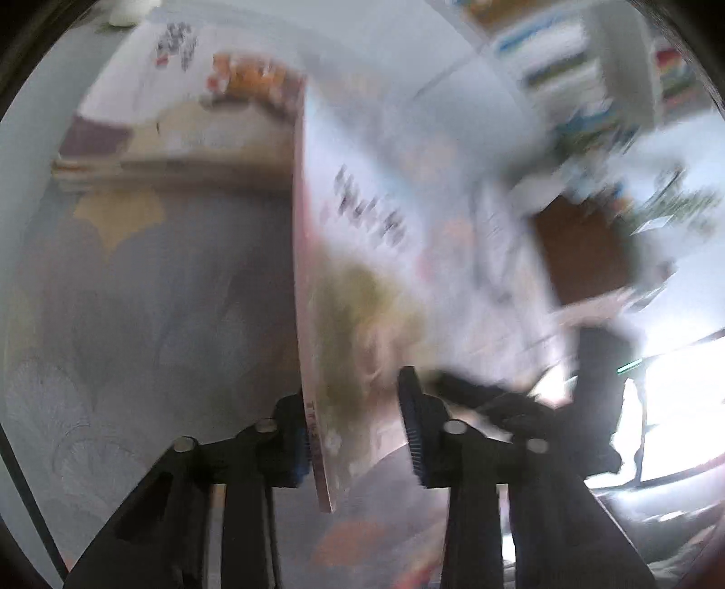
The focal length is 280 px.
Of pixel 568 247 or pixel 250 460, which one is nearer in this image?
pixel 250 460

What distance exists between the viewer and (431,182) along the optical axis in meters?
0.292

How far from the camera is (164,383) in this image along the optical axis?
0.317 ft

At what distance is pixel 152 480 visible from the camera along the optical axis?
4.7 cm

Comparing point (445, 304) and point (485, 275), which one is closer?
point (445, 304)

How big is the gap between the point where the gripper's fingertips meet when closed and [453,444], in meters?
0.068

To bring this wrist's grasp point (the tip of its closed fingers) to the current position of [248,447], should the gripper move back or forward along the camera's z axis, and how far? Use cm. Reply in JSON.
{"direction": "back", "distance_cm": 6.5}

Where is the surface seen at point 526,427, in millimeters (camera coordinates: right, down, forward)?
(90, 67, 120)

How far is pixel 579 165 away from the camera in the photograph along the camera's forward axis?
431 millimetres

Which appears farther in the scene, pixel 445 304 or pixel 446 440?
pixel 445 304

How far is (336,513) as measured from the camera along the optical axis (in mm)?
128

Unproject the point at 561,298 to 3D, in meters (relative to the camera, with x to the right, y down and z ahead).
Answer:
(0.537, -0.012, 0.606)

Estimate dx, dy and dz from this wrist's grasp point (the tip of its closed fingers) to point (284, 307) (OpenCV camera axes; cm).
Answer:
(-4.0, -3.2, 1.4)

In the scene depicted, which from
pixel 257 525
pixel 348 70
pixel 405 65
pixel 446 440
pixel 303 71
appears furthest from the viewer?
pixel 405 65

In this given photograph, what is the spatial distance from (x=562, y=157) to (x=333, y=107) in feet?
1.964

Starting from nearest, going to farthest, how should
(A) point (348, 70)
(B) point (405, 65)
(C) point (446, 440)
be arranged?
(C) point (446, 440), (A) point (348, 70), (B) point (405, 65)

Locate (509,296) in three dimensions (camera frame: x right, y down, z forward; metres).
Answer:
(0.202, -0.009, 0.341)

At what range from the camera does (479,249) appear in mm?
316

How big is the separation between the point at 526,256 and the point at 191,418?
1.719 ft

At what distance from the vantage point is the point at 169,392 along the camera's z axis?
0.097 m

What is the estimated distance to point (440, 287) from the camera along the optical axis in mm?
242

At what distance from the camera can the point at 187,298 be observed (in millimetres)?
113

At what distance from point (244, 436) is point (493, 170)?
0.671m

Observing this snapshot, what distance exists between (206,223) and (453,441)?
0.146m

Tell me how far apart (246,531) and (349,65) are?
1.497 feet

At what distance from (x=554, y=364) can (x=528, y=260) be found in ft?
0.674

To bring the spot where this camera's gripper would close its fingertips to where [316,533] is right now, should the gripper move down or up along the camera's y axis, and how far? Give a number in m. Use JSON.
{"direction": "down", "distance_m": 0.096}
